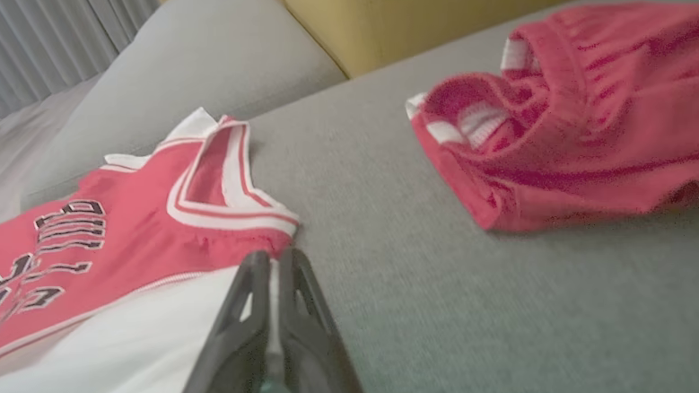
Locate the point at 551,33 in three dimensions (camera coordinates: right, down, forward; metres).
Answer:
(0.107, -0.088, 0.267)

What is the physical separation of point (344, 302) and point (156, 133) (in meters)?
0.520

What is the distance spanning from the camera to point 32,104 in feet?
11.176

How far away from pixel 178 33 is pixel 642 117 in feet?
3.634

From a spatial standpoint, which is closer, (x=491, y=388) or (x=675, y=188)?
(x=491, y=388)

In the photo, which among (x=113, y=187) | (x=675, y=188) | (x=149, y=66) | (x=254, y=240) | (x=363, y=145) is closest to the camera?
(x=675, y=188)

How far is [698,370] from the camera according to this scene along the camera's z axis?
15.9 cm

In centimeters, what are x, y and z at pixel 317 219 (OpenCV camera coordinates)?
(-1.9, 1.3, 25.9)

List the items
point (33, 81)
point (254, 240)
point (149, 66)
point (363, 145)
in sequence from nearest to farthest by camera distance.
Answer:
point (254, 240)
point (363, 145)
point (149, 66)
point (33, 81)

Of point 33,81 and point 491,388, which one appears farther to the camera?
point 33,81

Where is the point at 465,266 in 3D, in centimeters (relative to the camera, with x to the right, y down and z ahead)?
(5.1, 3.2, 20.9)

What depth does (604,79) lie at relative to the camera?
0.227 m

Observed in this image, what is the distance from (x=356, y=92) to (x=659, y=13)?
0.220m

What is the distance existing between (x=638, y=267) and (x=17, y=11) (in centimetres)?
420.7

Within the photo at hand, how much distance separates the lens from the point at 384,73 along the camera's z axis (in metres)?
0.440

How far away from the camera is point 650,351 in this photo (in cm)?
16.6

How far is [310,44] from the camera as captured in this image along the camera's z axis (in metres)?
0.762

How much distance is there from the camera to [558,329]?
0.179m

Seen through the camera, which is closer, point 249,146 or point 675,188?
point 675,188

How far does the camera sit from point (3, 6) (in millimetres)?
3066

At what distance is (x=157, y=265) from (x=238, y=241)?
0.171 feet

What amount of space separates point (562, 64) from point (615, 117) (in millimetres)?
52

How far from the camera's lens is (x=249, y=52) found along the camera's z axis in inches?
29.09
